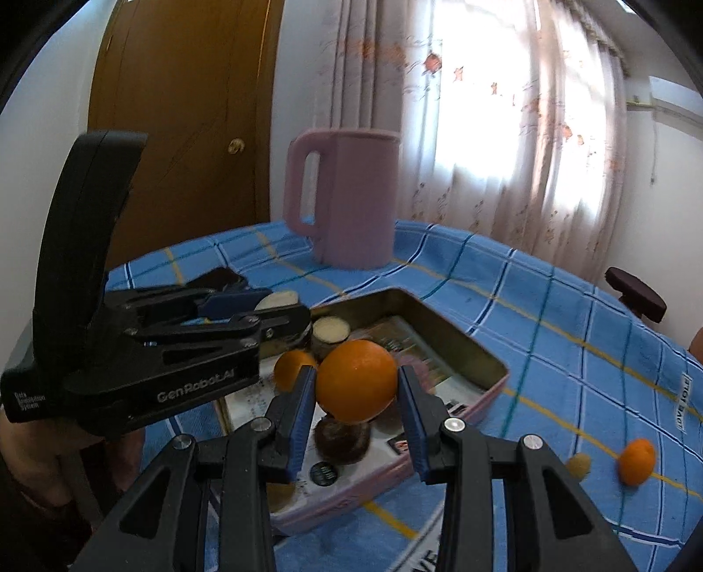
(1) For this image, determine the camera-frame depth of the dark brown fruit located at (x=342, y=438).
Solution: Close to 151mm.
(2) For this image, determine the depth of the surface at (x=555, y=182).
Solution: Close to 1114mm.
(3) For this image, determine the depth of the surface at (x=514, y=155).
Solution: Close to 1024mm.
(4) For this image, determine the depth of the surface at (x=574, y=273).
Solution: Close to 1521mm.
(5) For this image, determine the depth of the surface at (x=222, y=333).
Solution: Close to 108mm.
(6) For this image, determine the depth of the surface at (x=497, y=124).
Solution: Close to 925mm.
